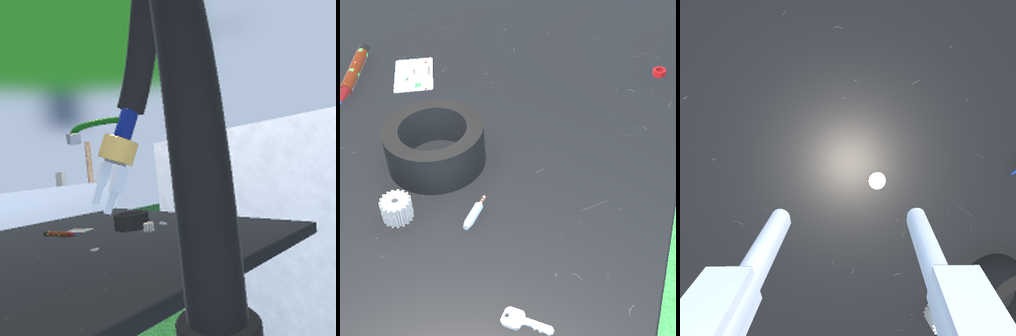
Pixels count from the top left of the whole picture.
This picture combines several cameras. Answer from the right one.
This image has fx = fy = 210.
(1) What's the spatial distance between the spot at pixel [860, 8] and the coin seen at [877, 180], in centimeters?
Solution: Roughly 20.4 centimeters.
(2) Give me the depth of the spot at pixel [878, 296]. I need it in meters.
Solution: 0.271 meters.
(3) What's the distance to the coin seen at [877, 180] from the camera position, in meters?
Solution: Depth: 0.257 meters.
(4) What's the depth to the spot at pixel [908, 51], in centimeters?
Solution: Around 25.1 centimeters.
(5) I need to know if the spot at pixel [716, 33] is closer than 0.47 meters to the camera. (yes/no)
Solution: Yes.
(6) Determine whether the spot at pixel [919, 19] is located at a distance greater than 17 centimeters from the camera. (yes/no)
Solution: Yes.
